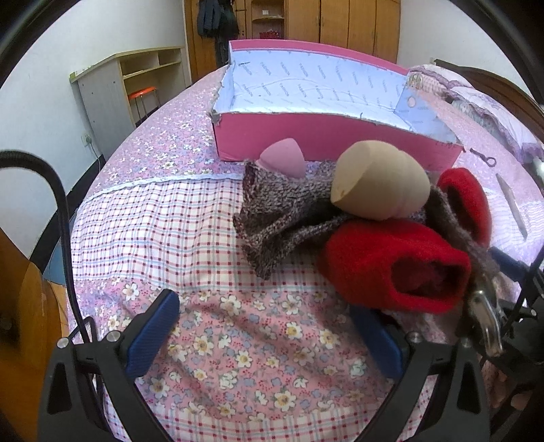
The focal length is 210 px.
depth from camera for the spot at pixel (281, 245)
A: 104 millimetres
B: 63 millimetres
A: 104 millimetres
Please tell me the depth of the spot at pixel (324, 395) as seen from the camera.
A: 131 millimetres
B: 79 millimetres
B: 79 millimetres
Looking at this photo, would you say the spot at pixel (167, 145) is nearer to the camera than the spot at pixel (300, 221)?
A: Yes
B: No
B: No
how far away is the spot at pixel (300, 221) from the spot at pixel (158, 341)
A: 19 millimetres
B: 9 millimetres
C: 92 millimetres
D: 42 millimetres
C: 92 millimetres
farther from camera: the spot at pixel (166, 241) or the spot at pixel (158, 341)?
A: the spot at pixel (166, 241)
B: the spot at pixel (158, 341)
A: the spot at pixel (166, 241)
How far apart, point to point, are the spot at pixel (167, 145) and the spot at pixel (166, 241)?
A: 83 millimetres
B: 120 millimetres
B: 120 millimetres
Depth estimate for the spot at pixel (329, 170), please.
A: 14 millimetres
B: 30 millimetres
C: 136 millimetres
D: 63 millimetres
C: 136 millimetres
